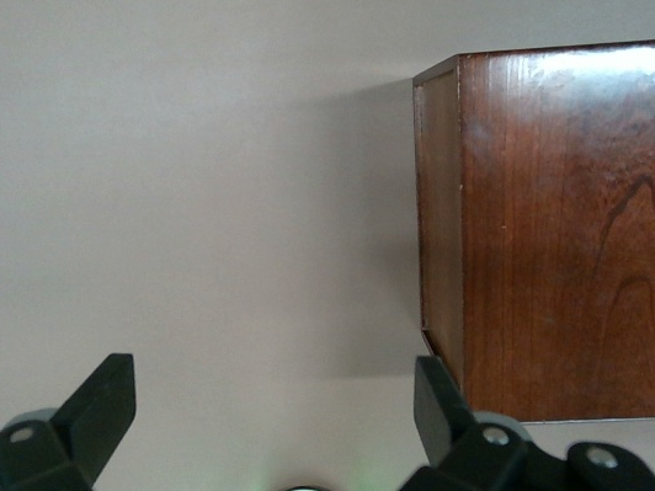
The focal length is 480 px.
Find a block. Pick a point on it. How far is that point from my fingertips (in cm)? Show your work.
Where the fingertips would meet: at (274, 381), depth ≈ 16.4 cm
Block: at (555, 151), depth ≈ 40.8 cm
Ahead = object depth - fingertip depth = 40.8 - 16.4 = 24.4 cm
Right of the fingertips ≈ 22.6 cm
Down from the fingertips ≈ -10.4 cm
Straight-line distance = sqrt(ahead^2 + right^2 + down^2) = sqrt(24.4^2 + 22.6^2 + (-10.4)^2) = 34.8 cm
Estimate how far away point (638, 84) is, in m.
0.396
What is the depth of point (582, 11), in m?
0.586
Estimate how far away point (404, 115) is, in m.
0.615
